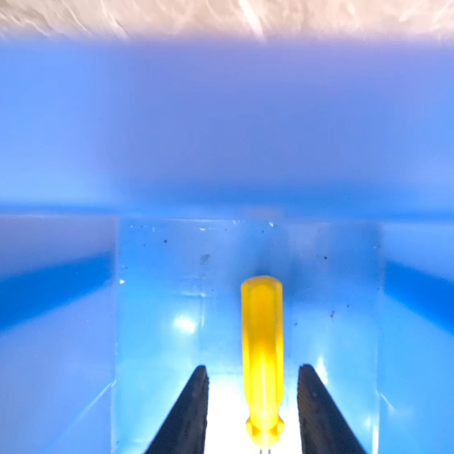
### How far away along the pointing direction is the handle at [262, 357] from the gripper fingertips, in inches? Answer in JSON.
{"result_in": 0.7}

